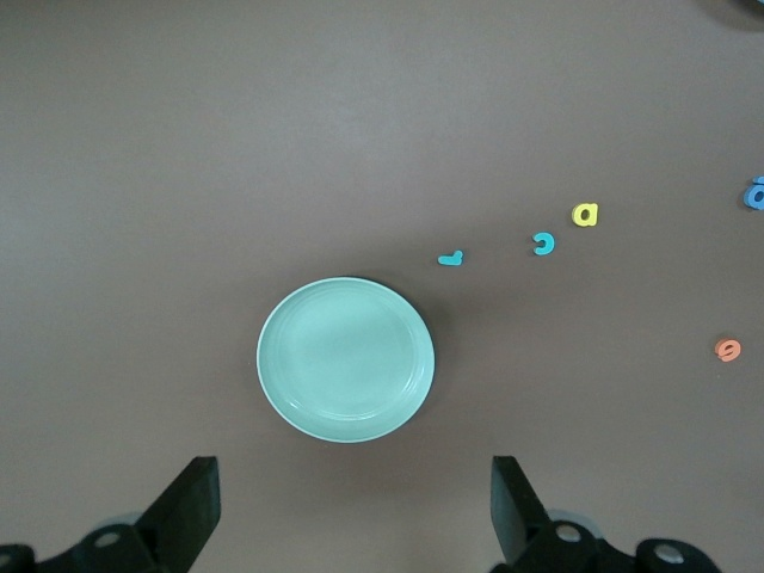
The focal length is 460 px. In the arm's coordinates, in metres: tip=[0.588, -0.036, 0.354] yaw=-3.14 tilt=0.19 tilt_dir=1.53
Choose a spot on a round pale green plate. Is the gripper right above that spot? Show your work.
Round pale green plate: at (346, 355)
Going straight down, the gripper lands at: (378, 258)
Gap right in the picture ≈ -0.039 m
Gap up in the picture ≈ -0.112 m
Picture right, in the arm's axes = (cos(yaw), sin(yaw)) = (cos(-3.14), sin(-3.14)) = (-1.000, -0.002)
Picture up, in the arm's axes = (-sin(yaw), cos(yaw)) = (0.002, -1.000)
Move = gap right · picture right + gap up · picture up = -0.039 · (-1.000, -0.002) + (-0.112) · (0.002, -1.000) = (0.039, 0.112) m
Target = tip + move = (0.588, -0.036) + (0.039, 0.112) = (0.627, 0.076) m
Distance to move = √(0.039² + 0.112²) = 0.119 m
Lined up (within 0.02 m)? 0.119 ≥ 0.02, so no
